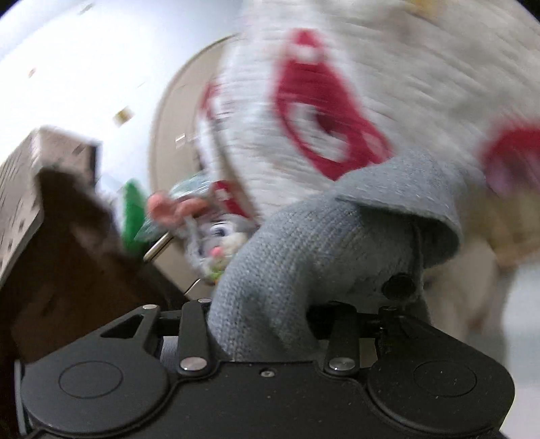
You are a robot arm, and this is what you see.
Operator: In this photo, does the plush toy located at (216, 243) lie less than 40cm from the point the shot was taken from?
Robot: No
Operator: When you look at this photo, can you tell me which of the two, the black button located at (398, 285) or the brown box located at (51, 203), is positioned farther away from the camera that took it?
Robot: In terms of distance to the camera, between the black button located at (398, 285) and the brown box located at (51, 203) the larger belongs to the brown box.
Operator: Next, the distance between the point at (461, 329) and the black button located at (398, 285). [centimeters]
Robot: The estimated distance from the black button located at (398, 285) to the point at (461, 329) is 23.8cm.
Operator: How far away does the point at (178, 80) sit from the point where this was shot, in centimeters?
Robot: The image puts the point at (178, 80) at a depth of 102.3cm.
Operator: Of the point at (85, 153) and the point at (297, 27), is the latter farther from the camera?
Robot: No
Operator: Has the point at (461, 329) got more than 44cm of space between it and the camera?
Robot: No
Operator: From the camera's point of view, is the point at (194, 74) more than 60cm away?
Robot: Yes
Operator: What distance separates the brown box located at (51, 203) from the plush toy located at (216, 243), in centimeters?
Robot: Measured point to point, the brown box located at (51, 203) and the plush toy located at (216, 243) are 40.0cm apart.
